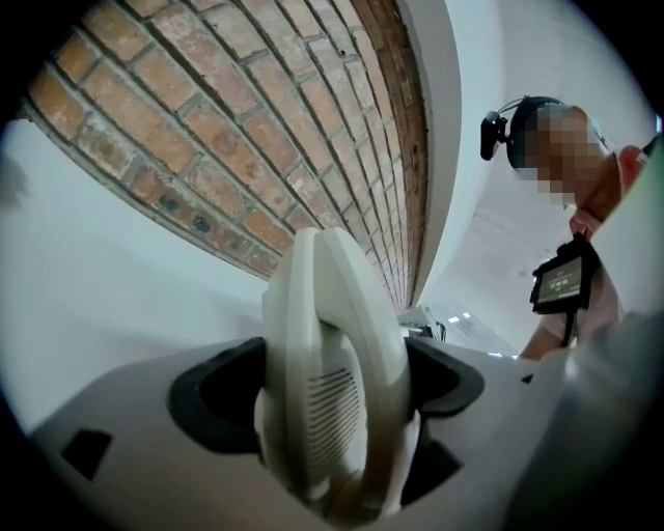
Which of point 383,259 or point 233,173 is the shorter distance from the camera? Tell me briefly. Between point 233,173 and point 383,259, the nearer to the camera turns out to be point 233,173.
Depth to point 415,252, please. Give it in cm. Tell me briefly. From the viewpoint of this photo, point 415,252 is 103.6 centimetres away.
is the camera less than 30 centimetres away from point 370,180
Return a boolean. false
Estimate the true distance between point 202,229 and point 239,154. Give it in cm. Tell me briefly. Taking depth into account, point 202,229 and point 239,154 are 13.1 centimetres apart.
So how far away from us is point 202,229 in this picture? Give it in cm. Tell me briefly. From the lens, point 202,229 is about 20.7 centimetres away.
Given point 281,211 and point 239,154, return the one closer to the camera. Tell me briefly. Measured from the camera, the closer of point 281,211 and point 239,154 is point 239,154.
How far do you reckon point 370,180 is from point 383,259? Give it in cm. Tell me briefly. The actual distance between point 370,180 and point 383,259 is close to 42.0 centimetres.
